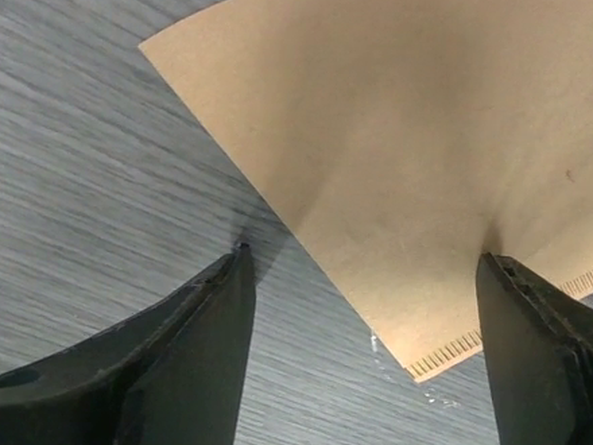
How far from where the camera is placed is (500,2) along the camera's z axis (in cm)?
11.3

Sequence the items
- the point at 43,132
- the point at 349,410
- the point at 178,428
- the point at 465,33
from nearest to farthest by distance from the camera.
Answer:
the point at 178,428 → the point at 465,33 → the point at 43,132 → the point at 349,410

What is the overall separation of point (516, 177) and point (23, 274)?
0.13 m

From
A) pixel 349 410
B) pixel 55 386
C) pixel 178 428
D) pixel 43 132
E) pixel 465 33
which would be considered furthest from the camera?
pixel 349 410

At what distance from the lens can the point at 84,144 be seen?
0.14 metres

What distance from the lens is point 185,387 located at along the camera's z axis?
0.10 metres

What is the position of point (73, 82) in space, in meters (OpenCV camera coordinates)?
(-0.048, -0.031, 0.134)

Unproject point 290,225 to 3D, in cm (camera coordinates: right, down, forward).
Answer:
(-0.1, 0.1, 14.7)

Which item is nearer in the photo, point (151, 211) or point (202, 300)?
point (202, 300)

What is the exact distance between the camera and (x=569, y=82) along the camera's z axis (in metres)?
0.12

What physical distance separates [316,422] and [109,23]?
129 mm

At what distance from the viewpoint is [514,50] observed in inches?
4.64

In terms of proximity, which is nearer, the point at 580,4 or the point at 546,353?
the point at 546,353

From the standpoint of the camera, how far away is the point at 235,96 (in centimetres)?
13.1

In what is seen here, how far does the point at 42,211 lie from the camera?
0.15 metres

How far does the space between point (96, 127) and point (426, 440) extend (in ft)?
0.45

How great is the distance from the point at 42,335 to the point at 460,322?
117 mm

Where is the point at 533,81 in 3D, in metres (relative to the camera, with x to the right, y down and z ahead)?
(0.052, -0.031, 0.121)

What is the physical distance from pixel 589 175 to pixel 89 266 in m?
0.13

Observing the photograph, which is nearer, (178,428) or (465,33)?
(178,428)

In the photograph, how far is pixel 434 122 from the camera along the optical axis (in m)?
0.13

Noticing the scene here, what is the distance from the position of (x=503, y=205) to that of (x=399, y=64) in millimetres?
44

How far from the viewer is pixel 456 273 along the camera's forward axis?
0.15m
